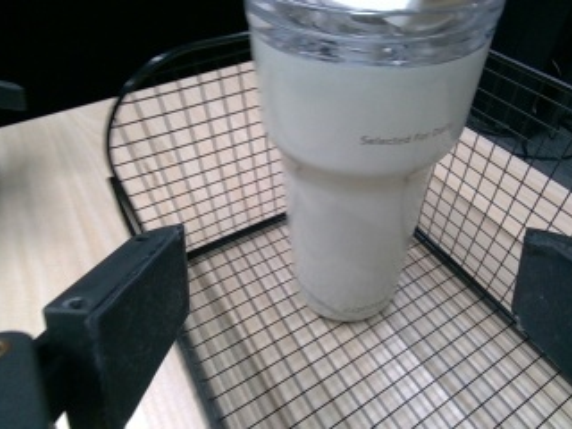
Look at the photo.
Operator: Tell me the distance from the viewpoint to point x=374, y=202.
1: 460mm 2: 181mm 3: 289mm 4: 733mm
Robot: 2: 181mm
Operator: How far does point x=426, y=295 lie from the point of view of this shot?
1: 570mm 2: 289mm 3: 147mm
Robot: 2: 289mm
Operator: What is the distance between the camera and point x=302, y=288?
1: 67mm 2: 269mm 3: 106mm 4: 169mm
Robot: 2: 269mm
Operator: How far would I have to move to get from point x=302, y=288 to point x=140, y=147 in a straight line?
1: 194mm 2: 278mm 3: 399mm
Robot: 2: 278mm
Operator: Okay, point x=345, y=227 versus point x=190, y=324: which one's closer to the camera?
1: point x=345, y=227 2: point x=190, y=324
Robot: 1: point x=345, y=227
Operator: Which is further into the scene, point x=213, y=254 or point x=140, y=147?
1: point x=213, y=254 2: point x=140, y=147
Robot: 2: point x=140, y=147
Operator: How far off is point x=426, y=295 from point x=345, y=227?
1: 245mm 2: 38mm 3: 132mm 4: 71mm
Robot: 3: 132mm
Operator: Please give distance of point x=374, y=202 from point x=190, y=324.
1: 171mm 2: 38mm 3: 81mm 4: 18mm
Robot: 1: 171mm
